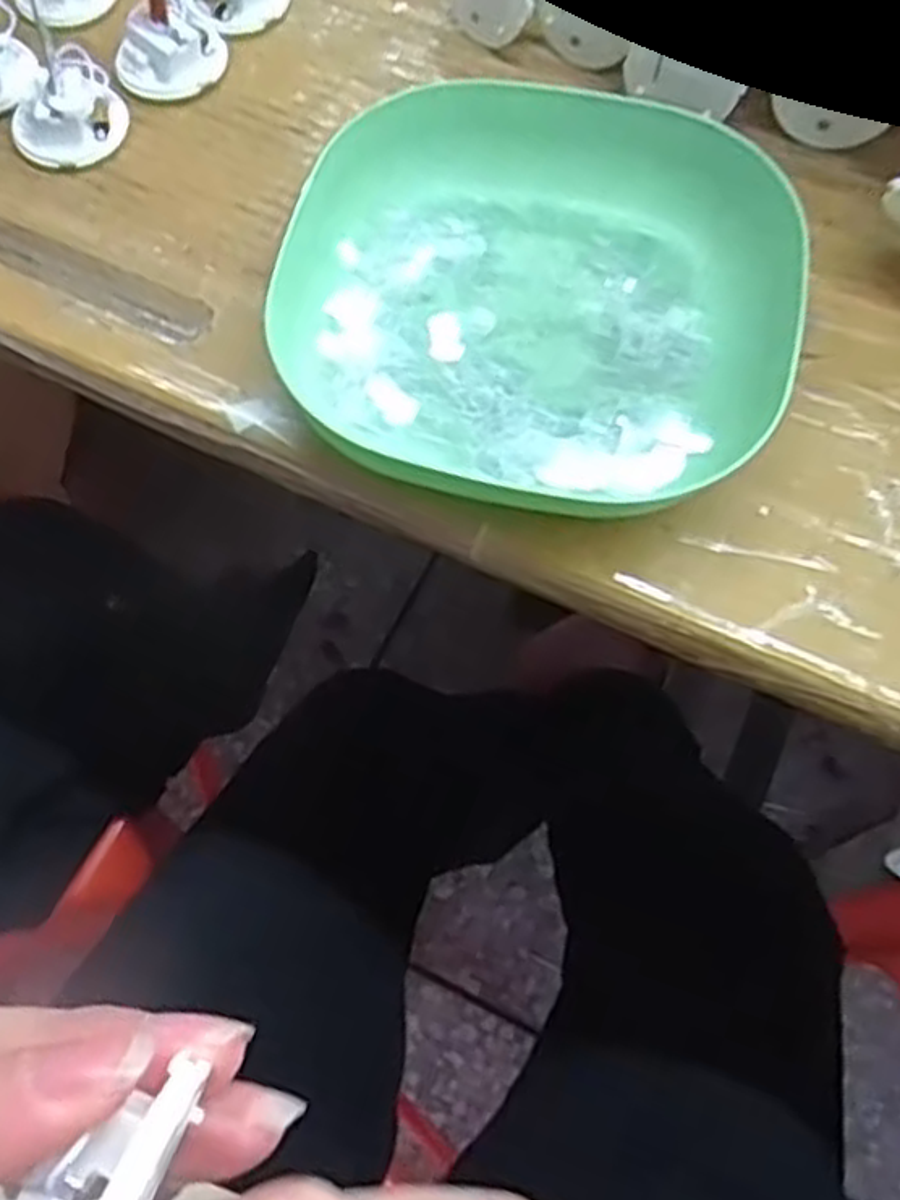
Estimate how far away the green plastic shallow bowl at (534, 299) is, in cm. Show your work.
Edges: (263, 299), (809, 299)
Physical size ≈ 16.2 cm
Apparent size = 809 − 263 = 546 px
Focal length ≈ 1060 px
Distance = focal length × physical size / apparent size = 1060 × 16.2 / 546 = 31.5 cm
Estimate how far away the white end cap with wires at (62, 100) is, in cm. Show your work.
Edges: (101, 66), (32, 165)
Physical size ≈ 4.0 cm
Apparent size = √((101 − 32)² + (165 − 66)²) = 121 px
Distance = focal length × physical size / apparent size = 1060 × 4.0 / 121 = 35.0 cm
